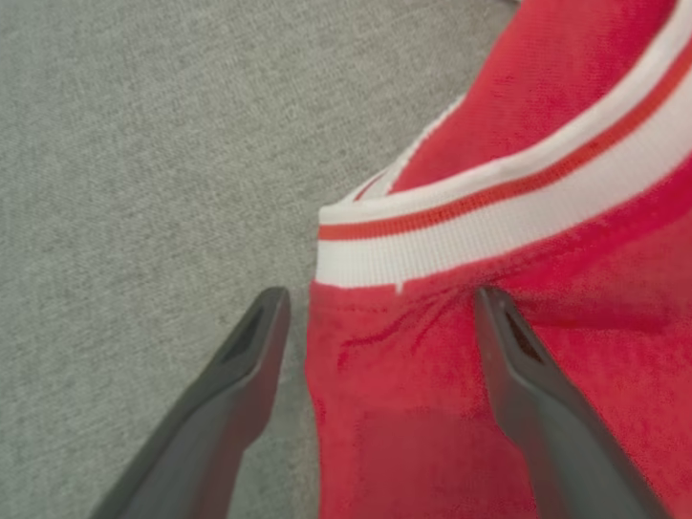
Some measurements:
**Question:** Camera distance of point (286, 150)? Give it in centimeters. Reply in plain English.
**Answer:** The camera is separated from point (286, 150) by 12.8 centimeters.

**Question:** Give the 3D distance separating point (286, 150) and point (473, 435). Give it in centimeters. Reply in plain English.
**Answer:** Between point (286, 150) and point (473, 435), the distance is 8.5 centimeters.

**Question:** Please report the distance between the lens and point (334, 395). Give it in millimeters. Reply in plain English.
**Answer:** Point (334, 395) appears at a camera distance of 103 millimeters.

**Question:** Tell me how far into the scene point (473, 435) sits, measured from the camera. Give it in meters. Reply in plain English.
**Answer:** Point (473, 435) sits 0.095 meters from the camera.

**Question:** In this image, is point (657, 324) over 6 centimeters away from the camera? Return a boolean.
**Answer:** True

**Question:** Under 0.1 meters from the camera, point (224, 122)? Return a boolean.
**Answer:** False

